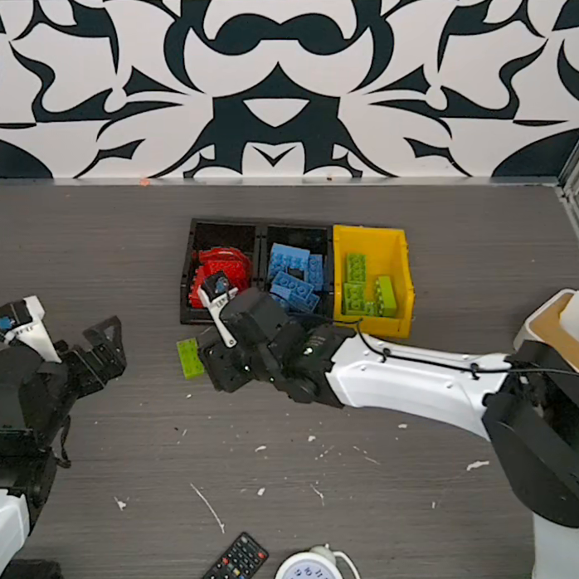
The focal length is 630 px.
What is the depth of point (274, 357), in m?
0.70
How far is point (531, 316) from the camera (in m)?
0.98
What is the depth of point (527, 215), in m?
1.24
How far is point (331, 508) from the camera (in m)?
0.85
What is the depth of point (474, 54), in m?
1.07
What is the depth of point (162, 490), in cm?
87.4
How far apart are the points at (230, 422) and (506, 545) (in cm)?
40.1
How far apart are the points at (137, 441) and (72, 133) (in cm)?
58.8
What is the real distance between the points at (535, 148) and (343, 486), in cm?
76.8
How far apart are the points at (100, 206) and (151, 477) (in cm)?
56.5
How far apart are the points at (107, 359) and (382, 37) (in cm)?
69.5
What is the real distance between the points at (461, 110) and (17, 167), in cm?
87.1
